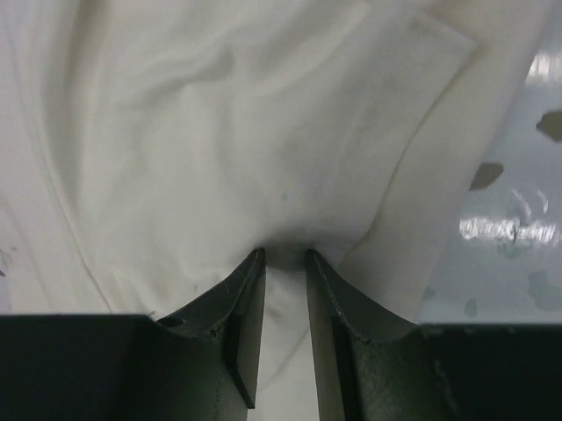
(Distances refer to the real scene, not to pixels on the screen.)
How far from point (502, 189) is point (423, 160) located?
0.03 m

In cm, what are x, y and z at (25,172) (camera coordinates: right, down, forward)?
(-13.8, -2.3, 17.9)

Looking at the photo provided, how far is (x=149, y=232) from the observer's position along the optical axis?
17.1 centimetres

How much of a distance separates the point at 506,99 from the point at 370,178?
0.165ft

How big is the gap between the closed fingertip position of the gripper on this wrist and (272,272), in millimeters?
12

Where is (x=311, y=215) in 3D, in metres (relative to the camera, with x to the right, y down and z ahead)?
(0.009, 0.000, 0.138)

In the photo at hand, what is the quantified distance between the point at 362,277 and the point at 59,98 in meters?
0.16

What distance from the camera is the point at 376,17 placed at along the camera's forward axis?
0.358ft

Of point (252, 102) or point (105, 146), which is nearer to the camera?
point (252, 102)

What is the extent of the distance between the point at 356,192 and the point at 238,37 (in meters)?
0.07

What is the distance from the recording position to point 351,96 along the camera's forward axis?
122 millimetres

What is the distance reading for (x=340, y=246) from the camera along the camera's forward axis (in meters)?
0.14

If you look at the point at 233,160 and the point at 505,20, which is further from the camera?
the point at 233,160

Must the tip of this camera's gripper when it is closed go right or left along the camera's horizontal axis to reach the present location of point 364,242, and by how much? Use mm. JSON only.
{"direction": "right", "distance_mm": 33}

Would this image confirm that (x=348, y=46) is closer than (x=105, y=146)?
Yes

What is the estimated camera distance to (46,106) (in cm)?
16.1

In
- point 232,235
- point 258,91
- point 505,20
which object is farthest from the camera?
point 232,235

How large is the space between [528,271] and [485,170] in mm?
43

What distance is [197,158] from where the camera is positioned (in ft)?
0.49

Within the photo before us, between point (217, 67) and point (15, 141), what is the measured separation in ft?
0.40

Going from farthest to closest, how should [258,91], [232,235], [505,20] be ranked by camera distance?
[232,235]
[258,91]
[505,20]

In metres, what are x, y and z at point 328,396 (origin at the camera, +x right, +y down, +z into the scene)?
(0.009, 0.042, 0.079)

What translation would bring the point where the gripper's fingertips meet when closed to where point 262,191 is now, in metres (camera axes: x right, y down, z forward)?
(-0.009, -0.028, -0.008)

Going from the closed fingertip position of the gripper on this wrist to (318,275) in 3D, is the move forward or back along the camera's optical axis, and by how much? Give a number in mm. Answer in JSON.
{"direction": "back", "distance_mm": 39}

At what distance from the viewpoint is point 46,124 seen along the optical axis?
164 millimetres

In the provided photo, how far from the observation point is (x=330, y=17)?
11.3 cm

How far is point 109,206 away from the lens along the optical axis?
17.4 cm
